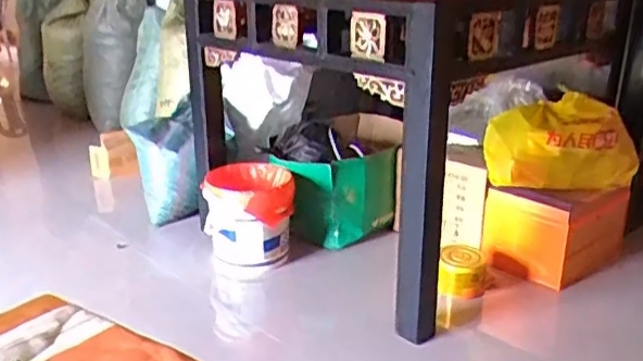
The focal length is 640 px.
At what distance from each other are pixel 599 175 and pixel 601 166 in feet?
0.11

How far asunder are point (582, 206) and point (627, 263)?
0.33 m

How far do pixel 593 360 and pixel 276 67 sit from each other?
125.3 centimetres

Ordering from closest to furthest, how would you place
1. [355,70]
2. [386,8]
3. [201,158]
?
[386,8]
[355,70]
[201,158]

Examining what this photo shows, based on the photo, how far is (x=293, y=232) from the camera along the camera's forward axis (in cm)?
204.5

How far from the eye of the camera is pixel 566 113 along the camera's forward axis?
1814mm

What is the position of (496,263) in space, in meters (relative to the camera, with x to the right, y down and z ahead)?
(0.523, 0.248, 1.905)

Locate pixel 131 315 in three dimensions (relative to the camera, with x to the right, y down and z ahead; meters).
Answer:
(-0.575, 0.410, 1.938)

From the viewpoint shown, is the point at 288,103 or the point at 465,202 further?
the point at 288,103

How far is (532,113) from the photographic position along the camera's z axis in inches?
69.66

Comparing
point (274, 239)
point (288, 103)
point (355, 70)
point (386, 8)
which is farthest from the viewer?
point (288, 103)

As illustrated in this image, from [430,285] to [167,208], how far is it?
1006 millimetres

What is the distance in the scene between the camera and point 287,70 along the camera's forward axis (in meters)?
2.08

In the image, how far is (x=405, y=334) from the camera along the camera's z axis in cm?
157.2

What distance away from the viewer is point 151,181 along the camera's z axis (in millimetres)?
2189

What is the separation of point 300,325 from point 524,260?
2.249 feet

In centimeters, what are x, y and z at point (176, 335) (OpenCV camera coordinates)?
(-44.1, 47.1, 194.3)

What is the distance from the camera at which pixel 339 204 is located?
1966 millimetres

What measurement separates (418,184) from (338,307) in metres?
0.63

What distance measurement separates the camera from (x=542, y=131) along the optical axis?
1.78 m

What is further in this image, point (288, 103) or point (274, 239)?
point (288, 103)

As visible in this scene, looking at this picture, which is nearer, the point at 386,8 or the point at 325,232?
the point at 386,8

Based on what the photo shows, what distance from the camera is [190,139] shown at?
2086mm
